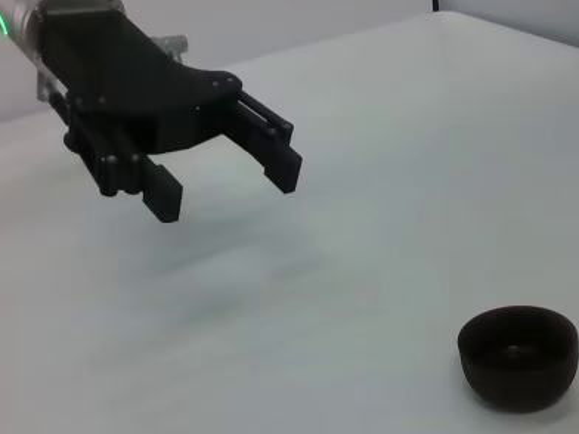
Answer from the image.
need distance pixel (557, 431) to pixel (200, 324)
Answer in mm. No need to be exact. -> 206
Quick one: pixel (455, 319) nearer the lens than pixel (161, 31)? Answer yes or no. -> yes
Let me check the distance from pixel (161, 31) to pixel (455, 319). Answer in mm. No need to be exact. -> 555
How far apart are pixel (297, 262) and pixel (95, 149) in real space, point to point? Answer in mm. No need to be exact. -> 146
distance camera pixel (95, 149)
Answer in mm. No need to be exact. -> 442
Distance from camera to pixel (522, 102) minus distance to pixel (557, 431): what is it? Answer in mm. No need to be exact. -> 355
Depth estimate for pixel (297, 262), please. Answer in mm. No need to be exact. -> 534
